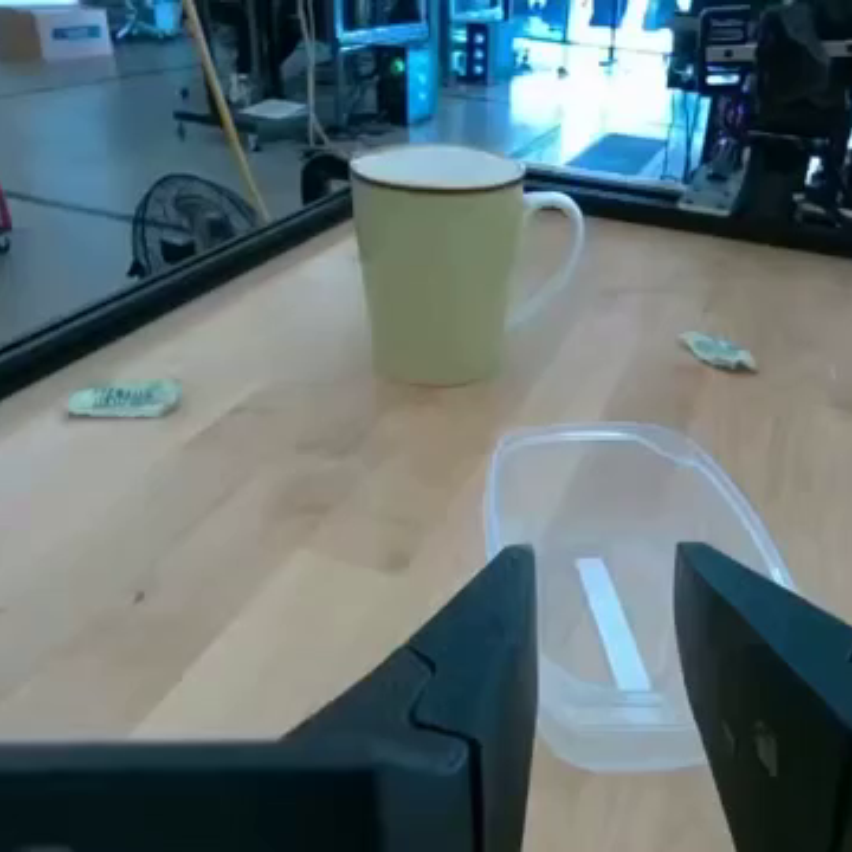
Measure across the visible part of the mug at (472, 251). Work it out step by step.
Actual size ≈ 13.2 cm
Edge pixels: (462, 147), (484, 376)
Size in pixels = sqrt((484 - 462)^2 + (376 - 147)^2) = 230 px
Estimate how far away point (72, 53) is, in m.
5.284
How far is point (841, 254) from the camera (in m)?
0.710
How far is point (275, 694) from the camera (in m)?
0.260
